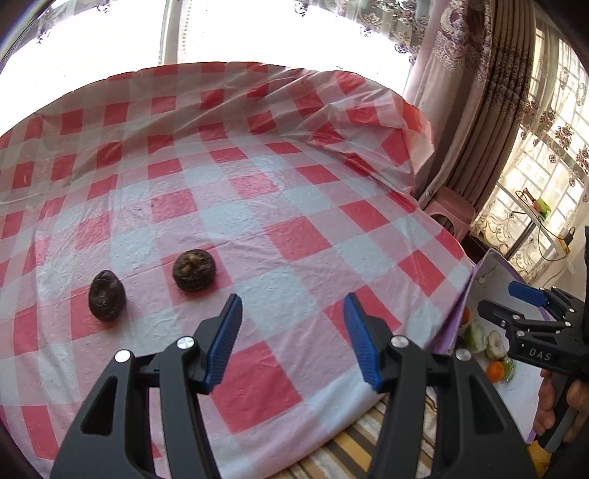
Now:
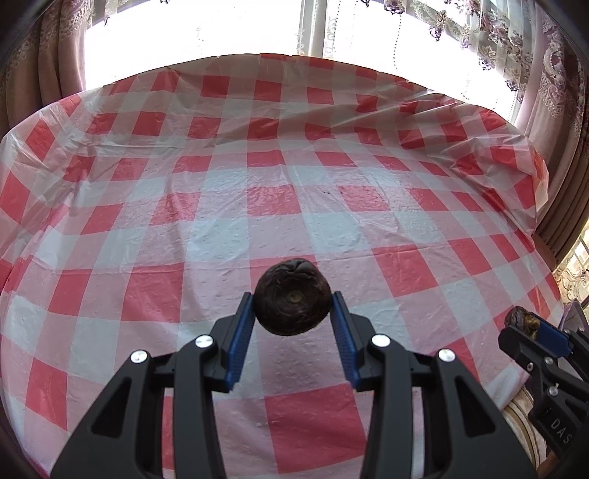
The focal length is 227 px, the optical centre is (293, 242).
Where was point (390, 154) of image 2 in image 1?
[231, 145]
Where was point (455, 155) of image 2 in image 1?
[311, 127]
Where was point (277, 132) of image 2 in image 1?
[121, 153]
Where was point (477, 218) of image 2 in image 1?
[324, 190]
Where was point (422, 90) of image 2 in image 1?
[278, 69]
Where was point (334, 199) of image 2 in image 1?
[143, 215]
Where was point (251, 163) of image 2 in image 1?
[90, 195]
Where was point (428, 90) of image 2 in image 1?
[285, 68]
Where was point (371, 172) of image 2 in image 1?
[195, 172]
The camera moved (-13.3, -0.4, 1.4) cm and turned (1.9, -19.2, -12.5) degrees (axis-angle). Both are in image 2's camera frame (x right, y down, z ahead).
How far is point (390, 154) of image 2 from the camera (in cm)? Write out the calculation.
Same point in image 1: (231, 145)
Lens distortion: too large to triangulate
Depth by eye ≈ 39.1 cm
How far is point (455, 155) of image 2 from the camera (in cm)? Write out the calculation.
Same point in image 1: (311, 127)
Lens distortion: too large to triangulate
Depth by eye ≈ 37.9 cm
